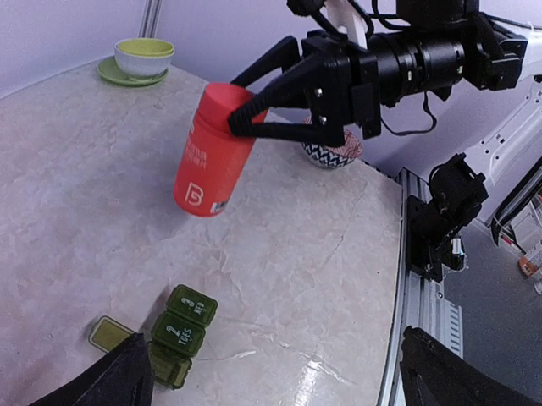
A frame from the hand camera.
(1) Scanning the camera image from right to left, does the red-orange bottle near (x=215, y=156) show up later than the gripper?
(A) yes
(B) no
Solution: (A)
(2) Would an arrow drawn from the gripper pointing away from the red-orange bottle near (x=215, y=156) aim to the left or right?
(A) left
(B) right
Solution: (B)
